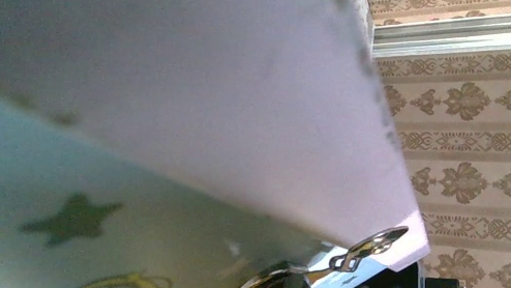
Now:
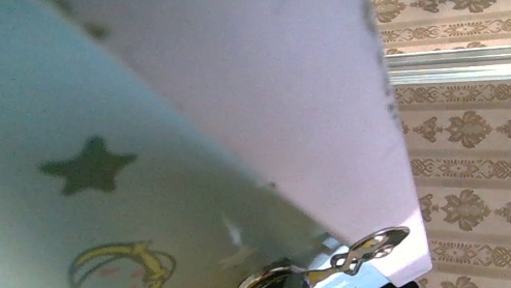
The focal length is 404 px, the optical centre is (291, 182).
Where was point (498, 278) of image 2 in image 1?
[494, 250]
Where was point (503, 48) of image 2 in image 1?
[502, 16]
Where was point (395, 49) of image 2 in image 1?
[392, 19]
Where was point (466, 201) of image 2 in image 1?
[463, 174]
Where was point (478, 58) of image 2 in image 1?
[477, 28]
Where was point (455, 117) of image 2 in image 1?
[453, 89]
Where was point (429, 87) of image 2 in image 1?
[427, 59]
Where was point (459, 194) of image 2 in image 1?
[457, 167]
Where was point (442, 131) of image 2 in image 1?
[440, 103]
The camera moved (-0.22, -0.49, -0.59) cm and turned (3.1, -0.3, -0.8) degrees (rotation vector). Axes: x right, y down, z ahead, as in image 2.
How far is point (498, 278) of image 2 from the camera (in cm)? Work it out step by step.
In image 1: (494, 250)
Lens distortion: small
With the camera's turn undone = (494, 250) rotated by (-3.1, 0.3, 0.8) degrees = (498, 276)
Disparity in y = 276 - 278 = -2 px, too small to triangulate
Depth ≈ 60.6 cm
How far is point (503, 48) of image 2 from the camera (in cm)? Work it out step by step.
In image 1: (502, 16)
Lens distortion: small
With the camera's turn undone = (502, 16) rotated by (-3.1, 0.3, 0.8) degrees = (503, 44)
Disparity in y = 44 - 48 = -4 px, too small to triangulate
Depth ≈ 67.4 cm
